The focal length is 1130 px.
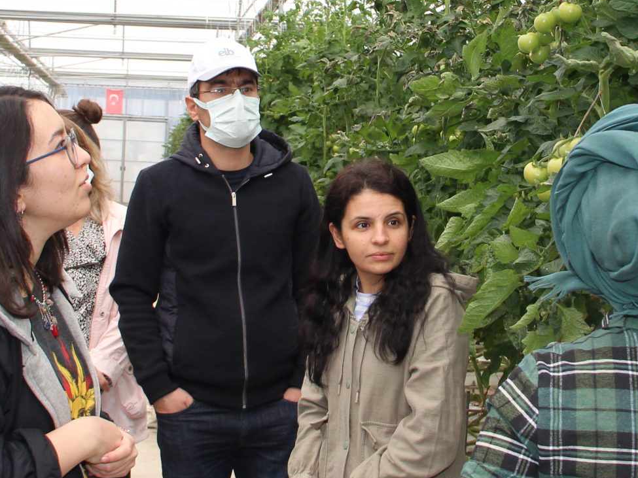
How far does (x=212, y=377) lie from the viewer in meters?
2.99

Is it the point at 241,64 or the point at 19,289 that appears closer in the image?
the point at 19,289

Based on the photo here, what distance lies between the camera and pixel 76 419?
1.89 metres

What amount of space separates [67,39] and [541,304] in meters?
21.6

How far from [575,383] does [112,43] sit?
870 inches

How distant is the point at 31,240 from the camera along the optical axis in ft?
6.35

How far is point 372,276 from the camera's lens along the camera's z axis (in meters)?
2.62

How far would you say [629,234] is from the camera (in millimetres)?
1244

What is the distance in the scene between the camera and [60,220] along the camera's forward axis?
1.96m

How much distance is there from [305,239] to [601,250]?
6.27 ft

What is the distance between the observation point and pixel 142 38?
21621 mm

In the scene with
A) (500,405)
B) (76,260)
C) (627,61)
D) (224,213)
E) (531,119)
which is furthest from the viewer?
(76,260)

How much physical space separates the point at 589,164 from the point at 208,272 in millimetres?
1817

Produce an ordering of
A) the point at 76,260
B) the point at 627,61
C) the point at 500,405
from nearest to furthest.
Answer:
the point at 500,405
the point at 627,61
the point at 76,260

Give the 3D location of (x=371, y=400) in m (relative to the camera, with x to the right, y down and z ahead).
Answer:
(0.12, 0.35, 2.50)

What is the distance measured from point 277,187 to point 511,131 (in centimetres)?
116

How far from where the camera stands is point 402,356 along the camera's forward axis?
2.49m

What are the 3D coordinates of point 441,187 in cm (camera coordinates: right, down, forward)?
(38, -16, 348)

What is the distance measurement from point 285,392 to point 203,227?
0.49m

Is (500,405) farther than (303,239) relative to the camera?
No

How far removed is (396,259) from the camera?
2.58 m

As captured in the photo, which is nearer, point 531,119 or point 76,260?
point 531,119

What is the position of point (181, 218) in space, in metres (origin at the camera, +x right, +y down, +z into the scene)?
(-0.37, -0.06, 3.03)
